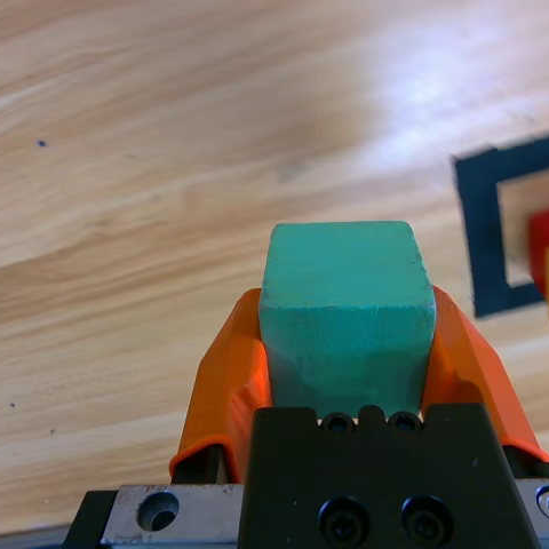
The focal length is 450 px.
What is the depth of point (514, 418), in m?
0.090
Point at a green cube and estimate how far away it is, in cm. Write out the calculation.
Position in the image: (343, 299)
Endpoints: (260, 321), (436, 316)
Span in the image = sqrt((436 - 260)^2 + (321 - 316)^2) = 176 px
Real span ≈ 4.1 cm
Distance from the camera = focal length * real span / span in the image = 450 * 4.1 / 176 = 10.5 cm
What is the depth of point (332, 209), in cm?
23.3
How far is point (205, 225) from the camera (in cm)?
23.9
